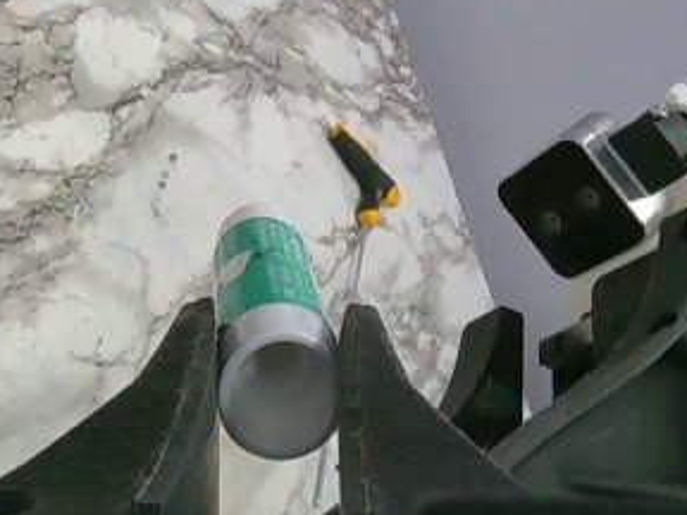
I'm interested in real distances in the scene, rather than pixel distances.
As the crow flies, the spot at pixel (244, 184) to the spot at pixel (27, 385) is 0.203 metres.
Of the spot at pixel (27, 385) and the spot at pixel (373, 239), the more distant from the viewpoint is the spot at pixel (373, 239).
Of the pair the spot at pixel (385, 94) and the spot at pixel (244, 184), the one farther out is the spot at pixel (385, 94).
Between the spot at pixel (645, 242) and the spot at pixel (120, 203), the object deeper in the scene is the spot at pixel (120, 203).
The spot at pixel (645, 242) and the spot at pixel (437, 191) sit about 0.492 metres from each other.
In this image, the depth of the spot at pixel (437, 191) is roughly 0.780 metres.
